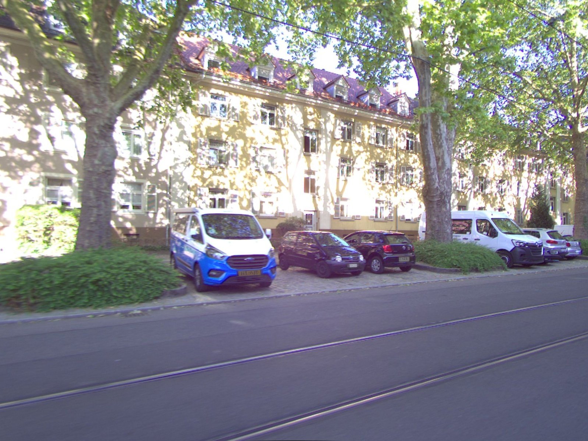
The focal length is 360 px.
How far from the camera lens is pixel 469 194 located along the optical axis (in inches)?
1393

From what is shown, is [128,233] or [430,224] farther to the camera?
[128,233]

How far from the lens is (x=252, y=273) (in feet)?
28.1

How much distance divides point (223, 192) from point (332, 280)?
47.1 ft

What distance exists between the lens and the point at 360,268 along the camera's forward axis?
1236cm

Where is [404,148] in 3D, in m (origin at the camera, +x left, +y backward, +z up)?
(-9.48, -31.05, 5.94)

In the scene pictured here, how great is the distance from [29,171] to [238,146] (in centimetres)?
1114

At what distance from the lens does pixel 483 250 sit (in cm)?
1408

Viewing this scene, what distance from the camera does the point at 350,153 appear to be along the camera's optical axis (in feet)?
92.2

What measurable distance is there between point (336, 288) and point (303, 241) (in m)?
3.63

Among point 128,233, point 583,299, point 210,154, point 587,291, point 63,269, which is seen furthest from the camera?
point 210,154

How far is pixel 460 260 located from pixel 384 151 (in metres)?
18.1

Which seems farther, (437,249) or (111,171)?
(437,249)

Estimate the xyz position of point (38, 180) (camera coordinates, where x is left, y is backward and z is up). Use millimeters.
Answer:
(12533, -17910, 1861)

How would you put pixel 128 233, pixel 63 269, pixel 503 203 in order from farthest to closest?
1. pixel 503 203
2. pixel 128 233
3. pixel 63 269

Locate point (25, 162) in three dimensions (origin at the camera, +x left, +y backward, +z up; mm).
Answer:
(13018, -17694, 2693)

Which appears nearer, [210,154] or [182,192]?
[182,192]

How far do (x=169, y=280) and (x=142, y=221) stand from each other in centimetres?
1333

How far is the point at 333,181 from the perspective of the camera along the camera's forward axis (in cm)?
2727

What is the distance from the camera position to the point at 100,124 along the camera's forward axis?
875 cm

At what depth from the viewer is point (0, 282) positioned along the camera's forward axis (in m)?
6.73

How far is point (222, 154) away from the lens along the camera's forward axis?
2339cm

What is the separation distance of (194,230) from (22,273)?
11.6 feet
